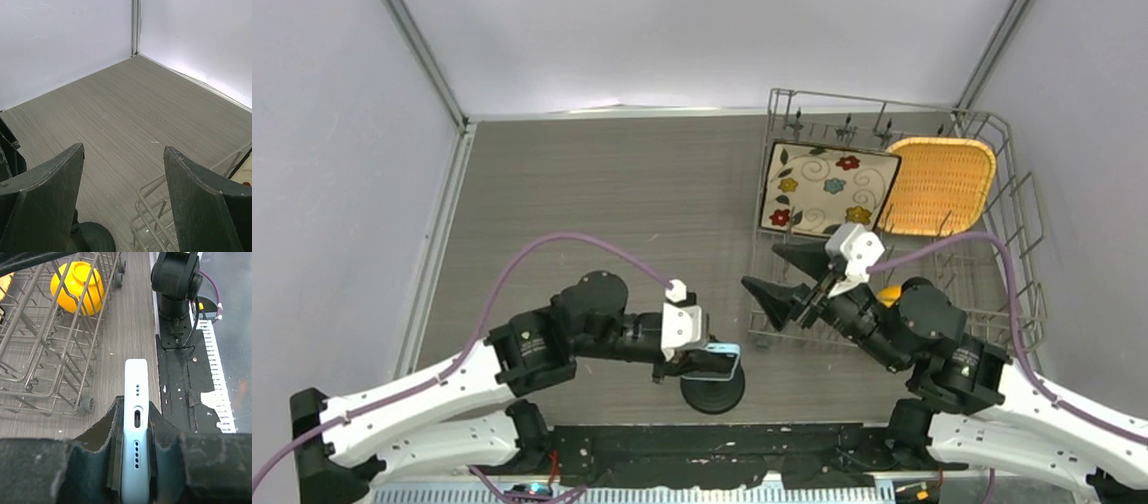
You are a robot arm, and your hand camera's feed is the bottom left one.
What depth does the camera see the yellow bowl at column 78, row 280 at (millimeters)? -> 381 millimeters.
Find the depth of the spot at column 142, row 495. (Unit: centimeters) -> 8.1 centimeters.
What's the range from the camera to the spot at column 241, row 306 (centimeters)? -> 46.0 centimeters.
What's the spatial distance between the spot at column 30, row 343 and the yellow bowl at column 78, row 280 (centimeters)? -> 18.7 centimeters.
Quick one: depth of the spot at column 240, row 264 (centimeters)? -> 51.5 centimeters.
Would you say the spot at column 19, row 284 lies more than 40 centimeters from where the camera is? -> Yes.
